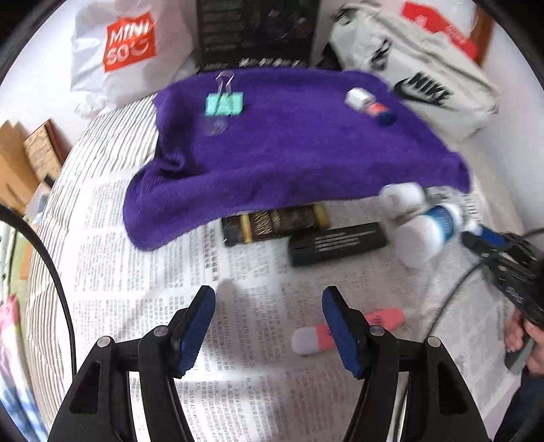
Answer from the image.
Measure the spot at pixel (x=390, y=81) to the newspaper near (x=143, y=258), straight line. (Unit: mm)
434
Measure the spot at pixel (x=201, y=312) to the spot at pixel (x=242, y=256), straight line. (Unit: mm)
58
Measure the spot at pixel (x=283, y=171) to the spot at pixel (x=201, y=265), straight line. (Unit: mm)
84
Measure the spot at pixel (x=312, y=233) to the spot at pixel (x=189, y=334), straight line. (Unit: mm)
102
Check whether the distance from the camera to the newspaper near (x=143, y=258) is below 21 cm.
yes
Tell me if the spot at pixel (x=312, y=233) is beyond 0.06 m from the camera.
yes
